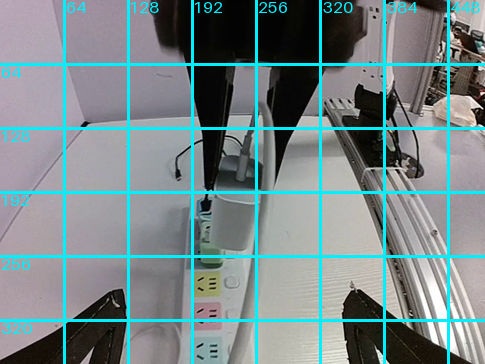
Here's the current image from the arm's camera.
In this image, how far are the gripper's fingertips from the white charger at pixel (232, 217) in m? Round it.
Around 0.05 m.
